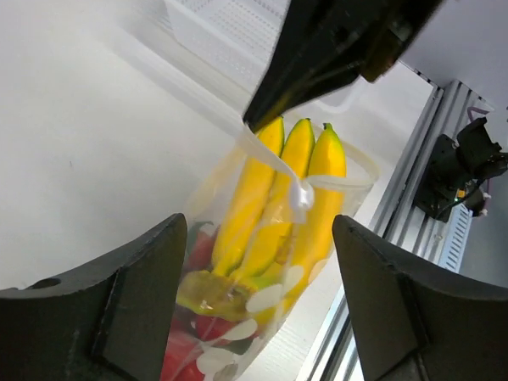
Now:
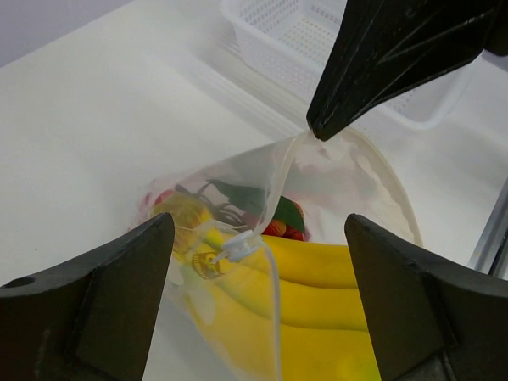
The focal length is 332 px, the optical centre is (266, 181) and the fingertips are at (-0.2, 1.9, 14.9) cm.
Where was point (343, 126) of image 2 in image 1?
[272, 118]
